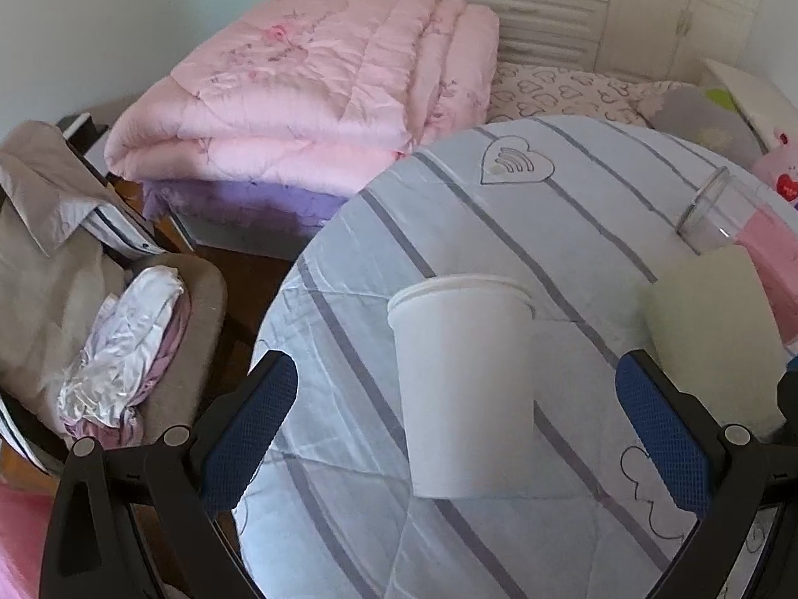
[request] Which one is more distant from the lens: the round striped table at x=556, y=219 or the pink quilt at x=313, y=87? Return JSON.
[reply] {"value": "pink quilt"}
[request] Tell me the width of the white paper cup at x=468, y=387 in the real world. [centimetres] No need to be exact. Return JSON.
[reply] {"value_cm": 6}
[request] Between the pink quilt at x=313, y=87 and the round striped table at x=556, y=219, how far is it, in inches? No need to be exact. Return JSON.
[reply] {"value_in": 25}
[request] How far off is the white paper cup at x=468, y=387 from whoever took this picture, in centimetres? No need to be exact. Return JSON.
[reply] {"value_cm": 14}
